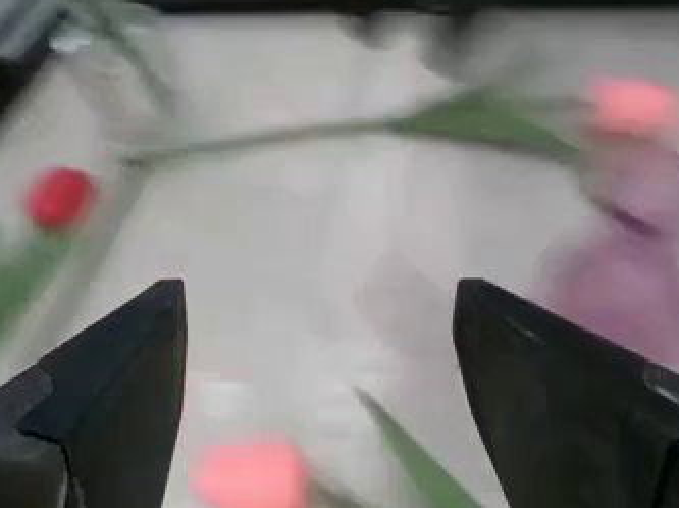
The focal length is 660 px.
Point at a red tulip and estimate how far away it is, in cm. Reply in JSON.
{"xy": [60, 198], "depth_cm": 40.9}
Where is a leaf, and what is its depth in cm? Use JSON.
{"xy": [478, 117], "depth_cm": 39.1}
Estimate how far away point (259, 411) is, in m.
0.304
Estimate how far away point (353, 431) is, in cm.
28.8
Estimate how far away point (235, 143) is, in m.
0.431
